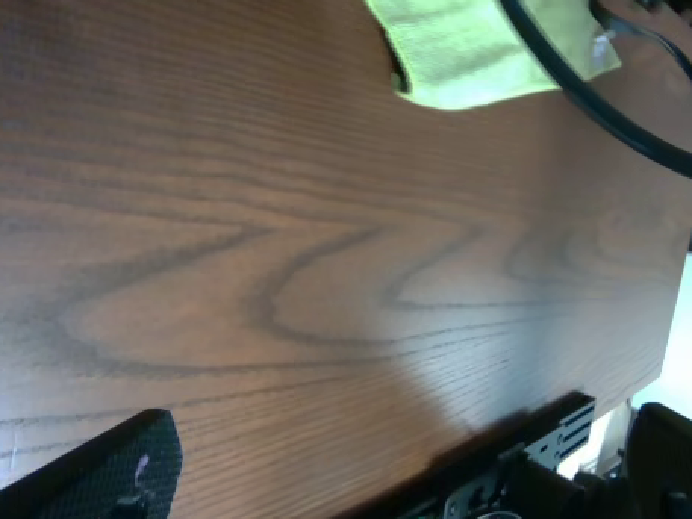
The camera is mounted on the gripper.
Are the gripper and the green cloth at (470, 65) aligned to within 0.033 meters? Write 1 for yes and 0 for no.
0
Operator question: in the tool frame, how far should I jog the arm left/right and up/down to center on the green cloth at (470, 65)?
It's 0.051 meters to the right and 0.043 meters up.
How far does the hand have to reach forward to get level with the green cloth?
0.280 meters in the pointing direction.
